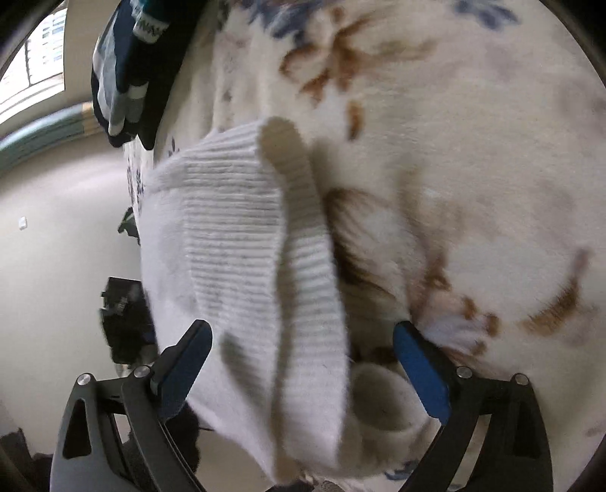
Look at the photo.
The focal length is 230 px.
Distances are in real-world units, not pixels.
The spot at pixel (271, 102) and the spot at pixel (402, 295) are 129 millimeters apart.
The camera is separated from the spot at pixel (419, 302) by 91 millimeters.
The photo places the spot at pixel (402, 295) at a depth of 97 millimeters.
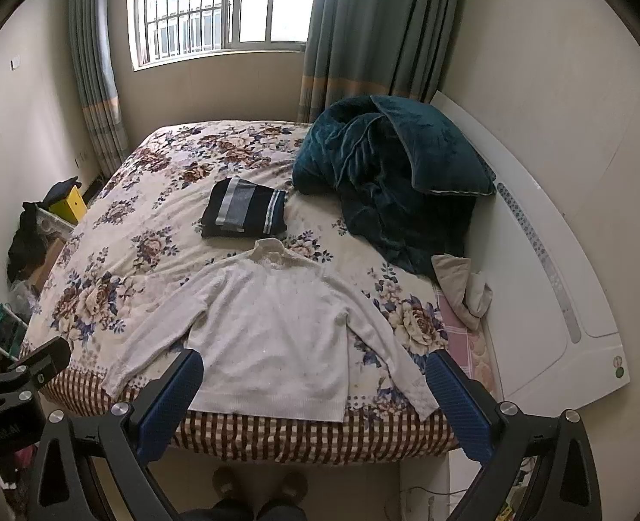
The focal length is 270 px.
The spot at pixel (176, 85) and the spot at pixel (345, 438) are 2427 millimeters apart.
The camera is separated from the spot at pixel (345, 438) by 565 millimeters.
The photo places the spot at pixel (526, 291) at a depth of 700 millimeters.
